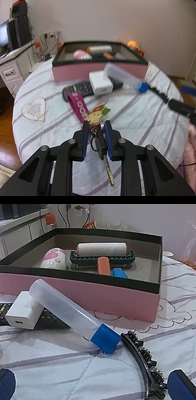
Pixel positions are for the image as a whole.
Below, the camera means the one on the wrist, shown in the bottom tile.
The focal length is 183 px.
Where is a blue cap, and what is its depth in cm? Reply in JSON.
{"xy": [105, 339], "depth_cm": 19.6}
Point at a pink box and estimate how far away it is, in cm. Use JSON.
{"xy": [76, 291], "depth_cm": 25.2}
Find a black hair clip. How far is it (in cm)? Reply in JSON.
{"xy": [145, 365], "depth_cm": 17.7}
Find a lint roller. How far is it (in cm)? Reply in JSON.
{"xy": [102, 250], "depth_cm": 34.6}
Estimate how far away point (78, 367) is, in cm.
19.0
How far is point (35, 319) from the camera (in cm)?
22.3
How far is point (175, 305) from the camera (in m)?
0.261
